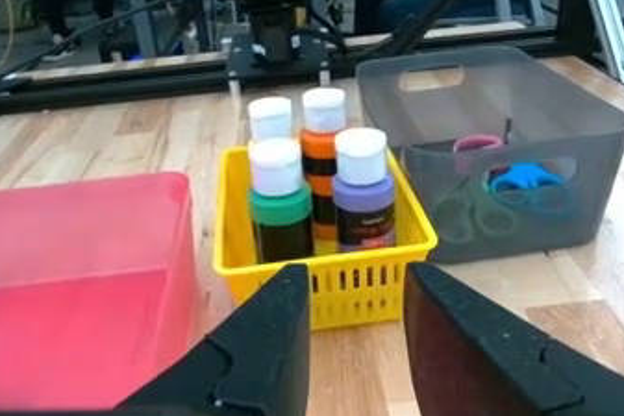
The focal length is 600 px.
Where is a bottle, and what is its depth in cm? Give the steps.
Location: (365, 189)
Opposite edges: (333, 190), (393, 188)
Apparent size = sqrt((393 - 333)^2 + (190 - 188)^2) = 60 px
Physical size ≈ 3.1 cm
Distance = focal length * physical size / apparent size = 600 * 3.1 / 60 = 31.0 cm
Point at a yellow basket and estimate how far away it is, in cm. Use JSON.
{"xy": [356, 280], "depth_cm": 31.2}
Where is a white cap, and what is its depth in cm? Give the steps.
Location: (361, 143)
Opposite edges: (361, 128), (361, 183)
Apparent size = 183 - 128 = 55 px
Physical size ≈ 2.9 cm
Distance = focal length * physical size / apparent size = 600 * 2.9 / 55 = 31.6 cm
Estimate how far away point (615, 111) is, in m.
0.36
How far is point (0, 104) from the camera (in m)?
0.72
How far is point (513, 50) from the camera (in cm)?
49.6
